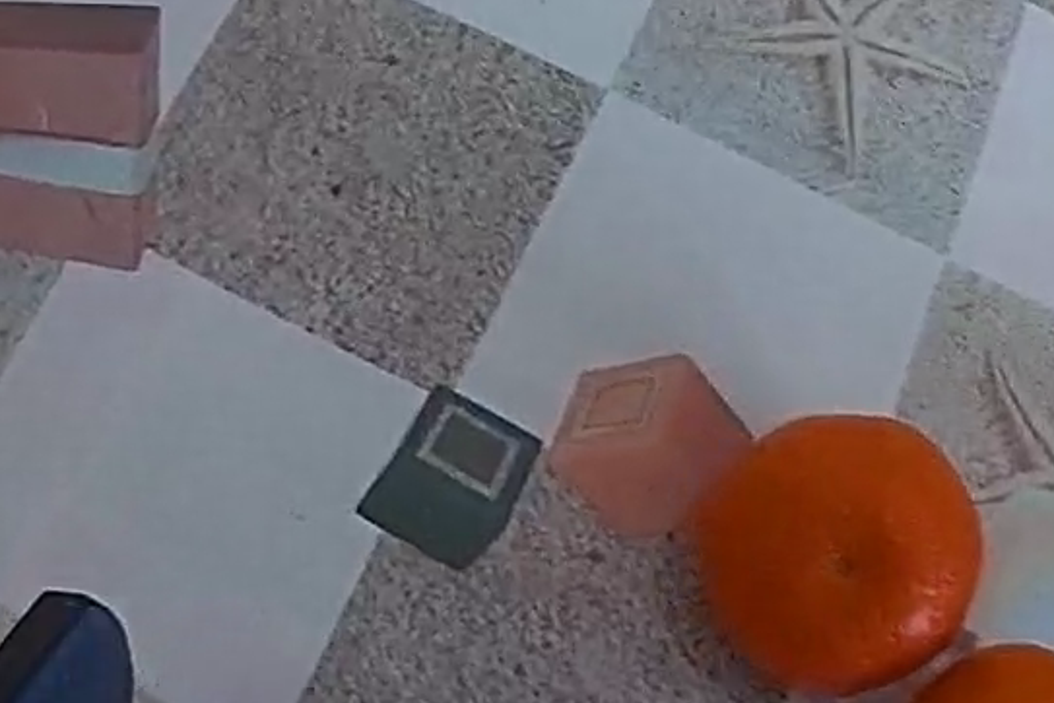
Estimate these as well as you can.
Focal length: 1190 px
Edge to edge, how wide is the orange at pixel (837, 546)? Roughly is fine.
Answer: 4 centimetres.
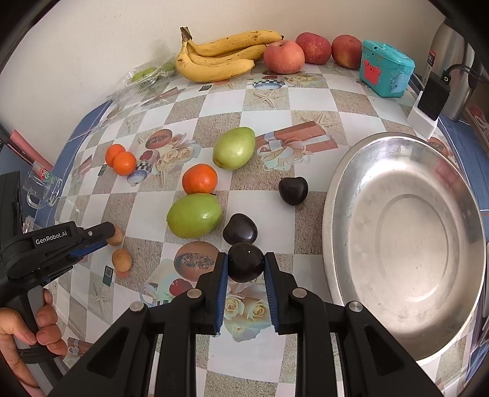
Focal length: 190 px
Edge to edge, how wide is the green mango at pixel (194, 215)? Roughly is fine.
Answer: 5 centimetres.
